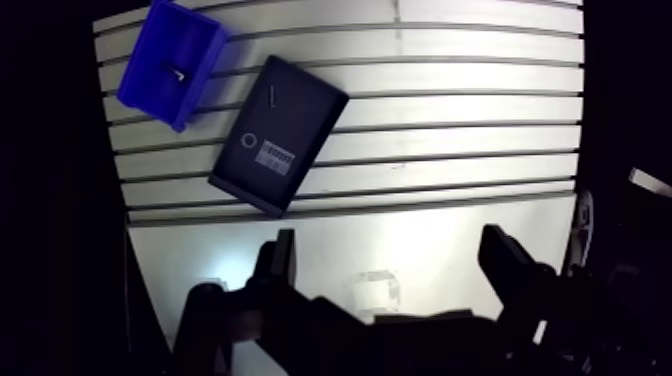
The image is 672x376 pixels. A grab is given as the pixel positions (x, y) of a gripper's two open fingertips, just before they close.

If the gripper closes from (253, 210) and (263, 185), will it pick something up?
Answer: Yes

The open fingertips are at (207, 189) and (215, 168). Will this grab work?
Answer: No

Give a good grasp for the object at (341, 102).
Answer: [[292, 158], [322, 170]]

